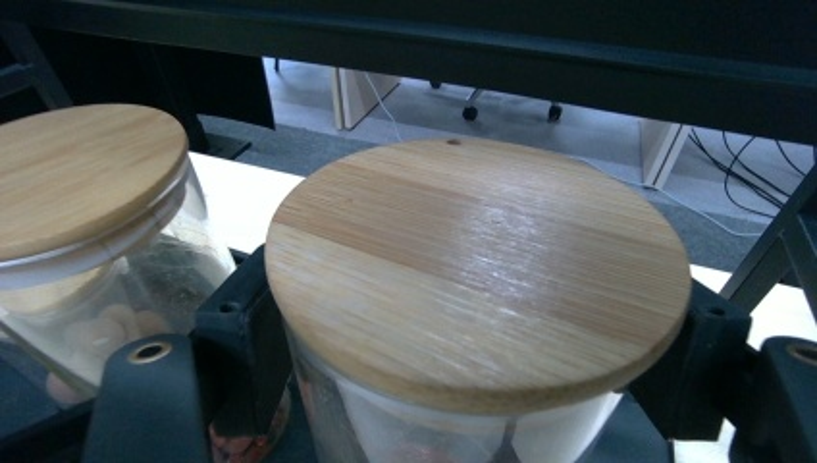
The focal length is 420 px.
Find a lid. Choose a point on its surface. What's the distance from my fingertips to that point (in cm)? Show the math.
Where the fingertips would meet: at (440, 264), depth ~ 11.2 cm
Lid: at (478, 271), depth ~ 6.4 cm
Forward = object depth - fingertip depth = 6.4 - 11.2 = -4.8 cm
Right of the fingertips ~ 0.2 cm
Down from the fingertips ~ -0.3 cm
Total distance = sqrt(forward**2 + right**2 + down**2) = sqrt((-4.8)**2 + 0.2**2 + (-0.3)**2) = 4.8 cm
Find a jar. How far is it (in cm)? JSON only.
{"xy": [114, 257], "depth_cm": 10.5}
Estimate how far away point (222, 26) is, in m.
0.177
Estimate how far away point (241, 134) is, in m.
1.711
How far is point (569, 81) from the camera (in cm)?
14.1
